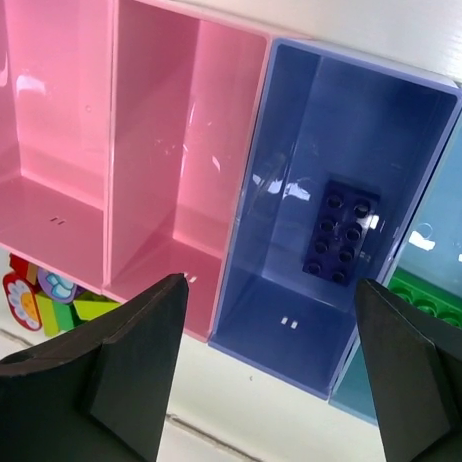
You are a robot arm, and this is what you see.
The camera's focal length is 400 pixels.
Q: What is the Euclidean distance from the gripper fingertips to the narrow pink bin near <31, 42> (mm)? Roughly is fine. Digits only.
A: 255
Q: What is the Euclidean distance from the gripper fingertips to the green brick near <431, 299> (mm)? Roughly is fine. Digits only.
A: 130
